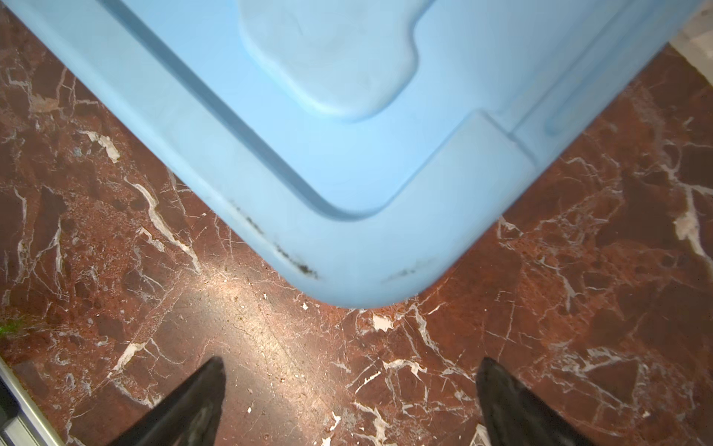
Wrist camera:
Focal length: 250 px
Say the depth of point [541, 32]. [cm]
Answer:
around 8 cm
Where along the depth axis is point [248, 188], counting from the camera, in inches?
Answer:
around 3 in
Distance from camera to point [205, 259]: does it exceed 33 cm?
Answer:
no
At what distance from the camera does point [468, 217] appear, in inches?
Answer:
around 3 in
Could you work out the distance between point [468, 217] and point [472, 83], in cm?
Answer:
around 4 cm
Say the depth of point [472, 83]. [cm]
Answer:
around 8 cm
